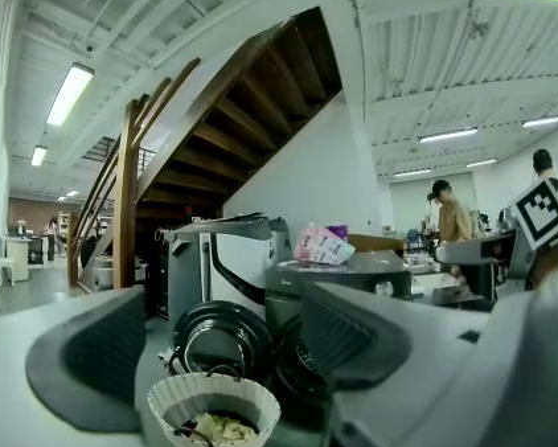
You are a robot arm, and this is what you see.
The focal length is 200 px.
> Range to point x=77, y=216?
about 2.1m
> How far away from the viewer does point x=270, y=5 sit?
about 0.8m
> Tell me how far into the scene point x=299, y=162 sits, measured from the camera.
about 2.2m
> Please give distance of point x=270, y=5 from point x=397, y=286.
about 1.6m
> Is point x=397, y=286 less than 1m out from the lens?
yes
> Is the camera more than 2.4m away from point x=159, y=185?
no
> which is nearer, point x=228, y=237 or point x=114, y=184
point x=228, y=237
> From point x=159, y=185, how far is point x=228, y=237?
about 1.1m
